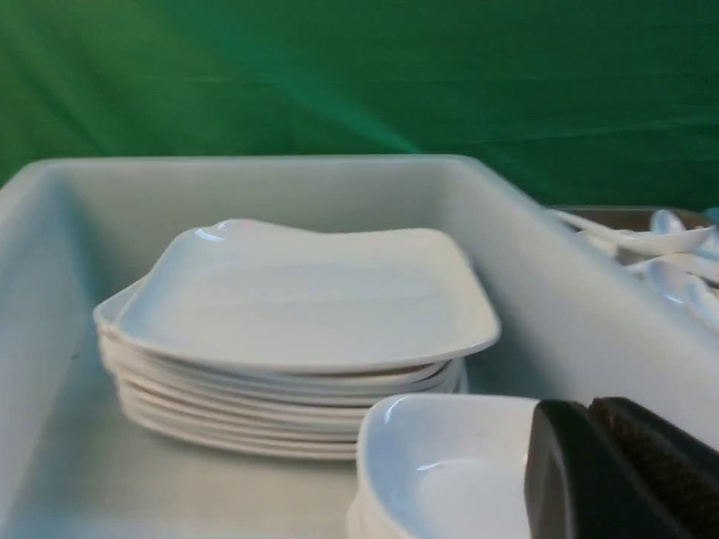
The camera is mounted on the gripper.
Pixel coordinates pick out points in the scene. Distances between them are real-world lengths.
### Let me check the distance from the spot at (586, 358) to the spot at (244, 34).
40.6 centimeters.

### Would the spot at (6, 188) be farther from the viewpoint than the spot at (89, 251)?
No.

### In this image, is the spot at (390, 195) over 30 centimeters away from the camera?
Yes.

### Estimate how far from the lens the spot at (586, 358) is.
42.2 centimeters.

